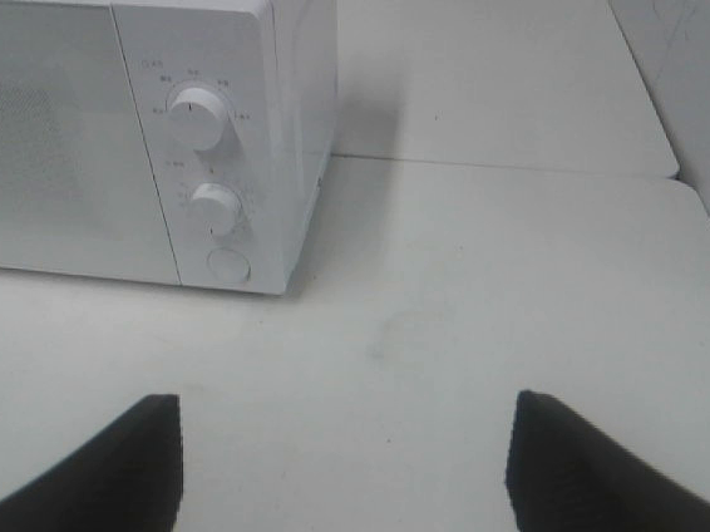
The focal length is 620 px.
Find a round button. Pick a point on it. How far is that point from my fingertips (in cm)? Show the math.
Where the fingertips would meet: at (344, 439), depth ≈ 12.0 cm
Round button: at (197, 112), depth ≈ 40.2 cm
Ahead = object depth - fingertip depth = 40.2 - 12.0 = 28.2 cm
Right of the fingertips ≈ -9.4 cm
Down from the fingertips ≈ -13.6 cm
Distance = √(ahead² + right² + down²) = √(28.2² + (-9.4)² + (-13.6)²) = 32.7 cm
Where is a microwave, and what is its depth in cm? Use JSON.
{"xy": [144, 141], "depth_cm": 44.2}
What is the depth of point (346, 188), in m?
0.672
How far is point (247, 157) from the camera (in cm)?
43.8
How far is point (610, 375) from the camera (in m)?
0.491
